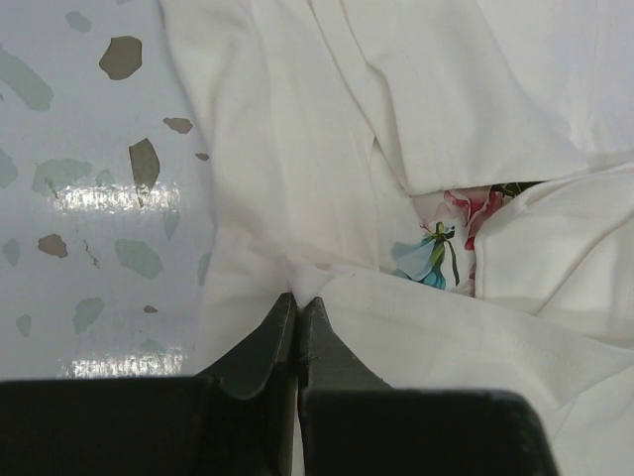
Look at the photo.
Give me the range from the camera to the surface at (436,98). (Unit: m)
Maybe 0.162 meters.

what depth is the surface at (365,72) at
(Unit: m)
Looks like 0.160 meters.

Where along the depth axis is the surface at (75,48), counting from the camera? (Unit: m)
Somewhere near 0.148 meters.

